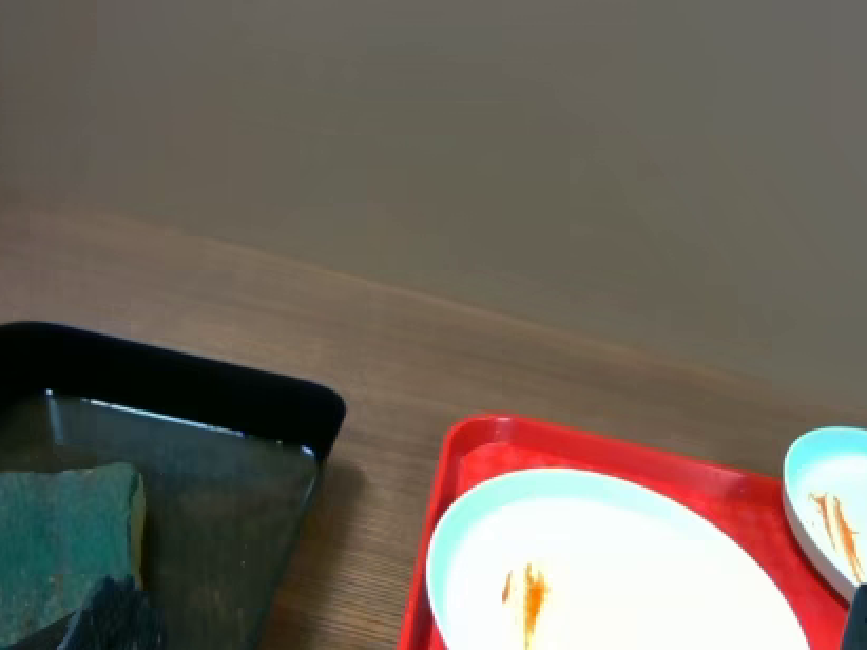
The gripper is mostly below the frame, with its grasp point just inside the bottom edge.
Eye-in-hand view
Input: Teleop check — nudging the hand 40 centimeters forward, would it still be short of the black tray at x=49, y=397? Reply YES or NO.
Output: NO.
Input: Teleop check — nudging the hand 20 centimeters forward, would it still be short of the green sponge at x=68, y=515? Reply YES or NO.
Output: NO.
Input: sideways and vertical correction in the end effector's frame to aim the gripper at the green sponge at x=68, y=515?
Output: 6.7 inches to the left, 3.7 inches down.
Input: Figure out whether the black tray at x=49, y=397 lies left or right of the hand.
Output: Left.
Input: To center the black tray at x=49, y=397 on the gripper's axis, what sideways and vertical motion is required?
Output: 9.7 inches to the left, 3.8 inches down.
